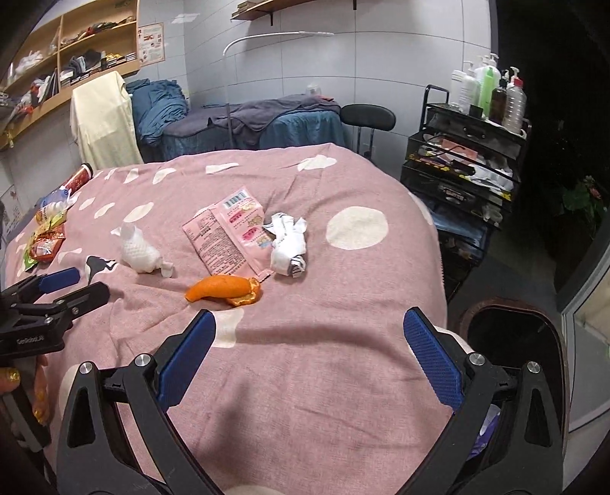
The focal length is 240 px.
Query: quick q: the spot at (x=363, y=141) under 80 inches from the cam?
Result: Yes.
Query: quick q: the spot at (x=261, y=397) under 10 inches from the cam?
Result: Yes.
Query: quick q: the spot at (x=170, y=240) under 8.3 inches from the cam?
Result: No.
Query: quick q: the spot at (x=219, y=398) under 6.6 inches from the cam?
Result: Yes.
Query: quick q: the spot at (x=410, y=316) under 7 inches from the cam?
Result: Yes.
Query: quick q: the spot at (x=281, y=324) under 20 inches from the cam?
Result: Yes.
